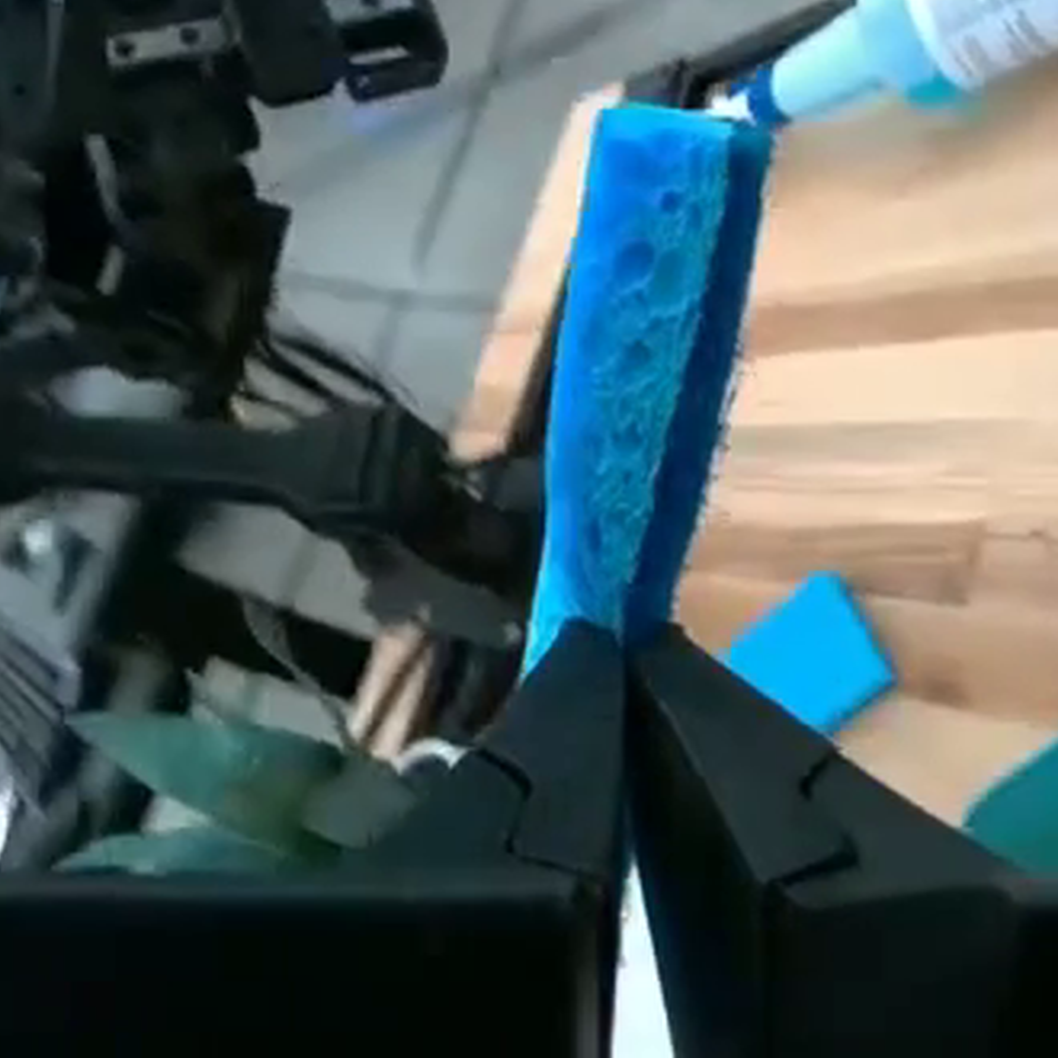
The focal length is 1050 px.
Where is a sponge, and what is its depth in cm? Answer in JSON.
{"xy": [629, 386], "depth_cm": 9.7}
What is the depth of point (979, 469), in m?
0.465
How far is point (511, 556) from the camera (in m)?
0.668
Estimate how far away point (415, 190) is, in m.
3.527
